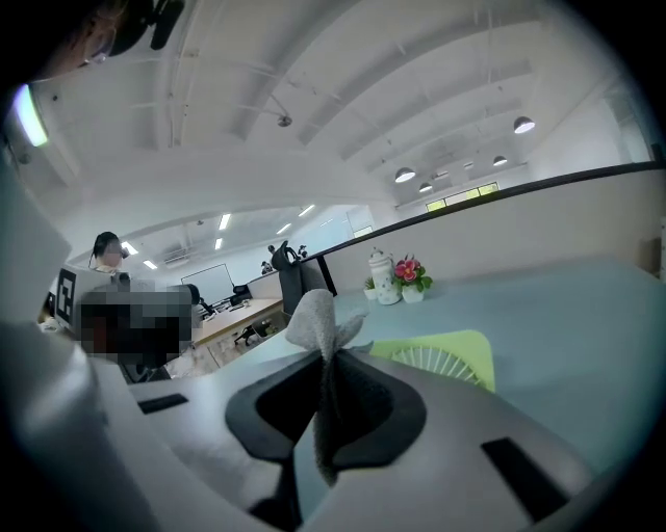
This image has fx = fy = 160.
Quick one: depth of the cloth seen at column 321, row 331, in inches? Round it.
About 4 in.
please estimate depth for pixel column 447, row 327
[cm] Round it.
Looks like 29 cm.
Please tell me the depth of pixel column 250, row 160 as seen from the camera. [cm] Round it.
Somewhere near 239 cm.
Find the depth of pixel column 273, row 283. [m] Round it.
The camera is 1.46 m from pixel column 273, row 283.
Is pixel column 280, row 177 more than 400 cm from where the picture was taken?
No
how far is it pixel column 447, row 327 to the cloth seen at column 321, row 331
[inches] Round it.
They're about 13 in apart.
